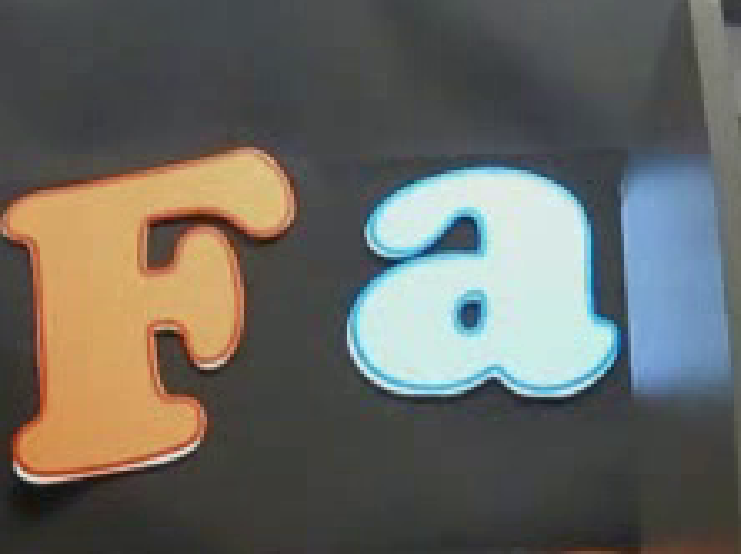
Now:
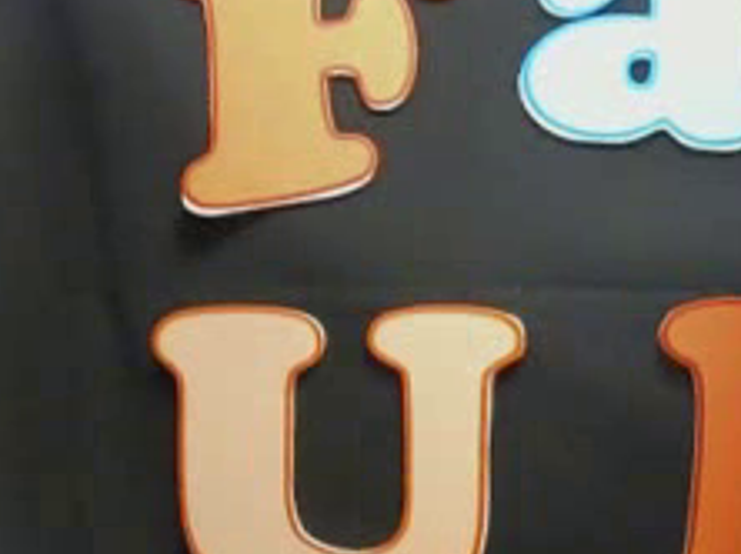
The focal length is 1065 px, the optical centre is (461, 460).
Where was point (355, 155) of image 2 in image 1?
[184, 417]
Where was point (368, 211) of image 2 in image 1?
[200, 476]
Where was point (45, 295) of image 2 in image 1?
out of view
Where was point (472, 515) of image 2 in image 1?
out of view
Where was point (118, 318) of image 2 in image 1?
out of view
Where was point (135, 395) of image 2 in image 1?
out of view
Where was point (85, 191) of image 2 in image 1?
out of view
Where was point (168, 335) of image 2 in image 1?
out of view
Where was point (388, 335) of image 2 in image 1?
out of view
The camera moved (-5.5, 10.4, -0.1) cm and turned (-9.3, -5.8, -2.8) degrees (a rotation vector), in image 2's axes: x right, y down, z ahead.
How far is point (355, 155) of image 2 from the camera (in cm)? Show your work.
In image 1: (184, 417)
Lens distortion: too large to triangulate
Depth ≈ 94.3 cm
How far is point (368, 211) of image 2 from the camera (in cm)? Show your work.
In image 1: (200, 476)
Lens distortion: too large to triangulate
Depth ≈ 94.4 cm
